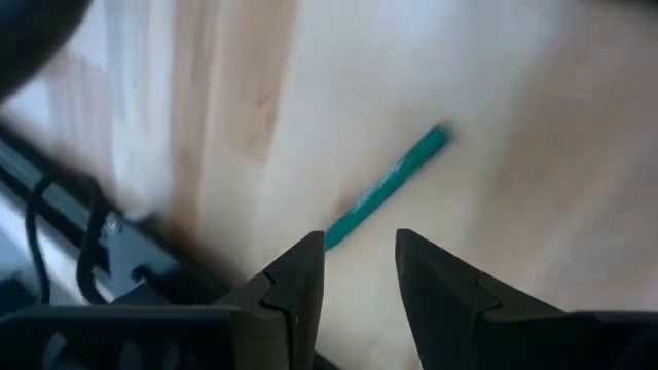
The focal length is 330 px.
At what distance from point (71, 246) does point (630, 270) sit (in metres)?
0.36

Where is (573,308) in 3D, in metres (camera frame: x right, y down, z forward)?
(0.088, 0.044, 0.119)

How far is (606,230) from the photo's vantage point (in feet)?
0.35

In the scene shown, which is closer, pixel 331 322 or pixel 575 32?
pixel 575 32

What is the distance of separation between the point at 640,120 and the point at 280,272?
10.7 cm

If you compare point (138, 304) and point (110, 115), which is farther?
point (110, 115)

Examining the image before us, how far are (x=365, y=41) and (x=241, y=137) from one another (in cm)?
8.1

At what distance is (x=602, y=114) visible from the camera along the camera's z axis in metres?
0.10

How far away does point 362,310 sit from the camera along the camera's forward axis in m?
0.17

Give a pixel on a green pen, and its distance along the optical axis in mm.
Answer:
[386,187], 137 mm

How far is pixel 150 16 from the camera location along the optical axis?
0.574ft

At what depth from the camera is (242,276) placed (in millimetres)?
212

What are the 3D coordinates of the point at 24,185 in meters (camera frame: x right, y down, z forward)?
(-0.276, -0.003, 0.296)

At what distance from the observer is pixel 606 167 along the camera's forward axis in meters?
0.10

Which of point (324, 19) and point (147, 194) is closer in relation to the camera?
point (324, 19)

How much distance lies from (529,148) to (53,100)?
12.75 inches

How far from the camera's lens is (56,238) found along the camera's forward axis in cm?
29.4

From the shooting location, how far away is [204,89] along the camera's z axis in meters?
0.17
